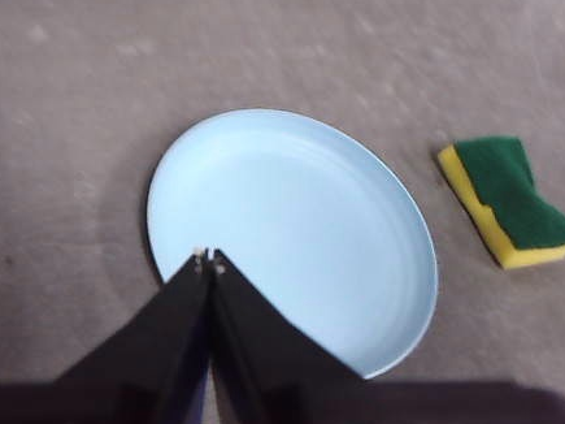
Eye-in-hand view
Hand placement for shoving the sponge toward the gripper: left or right side of it, from the camera's view?
Answer: Right
Suppose a robot must pull the sponge, not push it, so it lines up with the image centre. Which side of the sponge should the gripper hold, right or left?
Answer: Left
